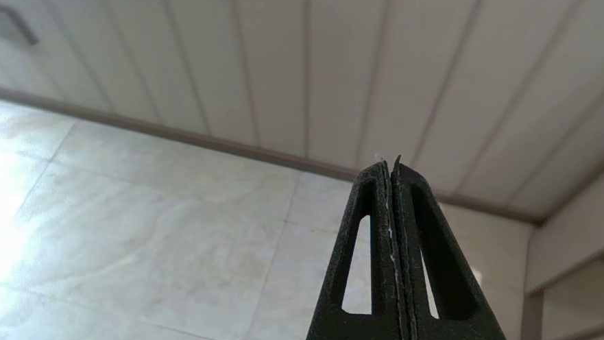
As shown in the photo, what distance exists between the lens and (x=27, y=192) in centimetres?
108.0

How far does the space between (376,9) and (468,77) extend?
189mm

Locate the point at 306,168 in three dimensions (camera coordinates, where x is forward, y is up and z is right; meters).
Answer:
(1.062, 0.003, 0.013)

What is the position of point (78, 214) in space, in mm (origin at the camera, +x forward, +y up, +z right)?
(1042, -102, -503)

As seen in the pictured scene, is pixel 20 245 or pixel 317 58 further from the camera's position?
pixel 20 245

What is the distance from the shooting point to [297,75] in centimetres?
80.6

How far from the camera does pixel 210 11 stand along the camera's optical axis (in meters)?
0.731

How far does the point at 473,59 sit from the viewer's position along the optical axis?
0.659 m

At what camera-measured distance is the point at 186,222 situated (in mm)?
1008

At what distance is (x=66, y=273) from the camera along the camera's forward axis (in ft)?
3.201

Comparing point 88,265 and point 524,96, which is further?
point 88,265

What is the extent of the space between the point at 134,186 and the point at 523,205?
899 millimetres

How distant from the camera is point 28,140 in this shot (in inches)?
45.06

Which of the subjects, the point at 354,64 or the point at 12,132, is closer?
the point at 354,64

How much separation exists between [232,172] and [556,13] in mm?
744

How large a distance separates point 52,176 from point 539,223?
116.7 centimetres

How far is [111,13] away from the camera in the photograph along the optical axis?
2.623 ft

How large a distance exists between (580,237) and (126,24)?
903 mm

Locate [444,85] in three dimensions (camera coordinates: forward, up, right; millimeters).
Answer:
(721, 141, 239)

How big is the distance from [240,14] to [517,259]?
0.786 meters

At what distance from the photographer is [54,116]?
1162mm
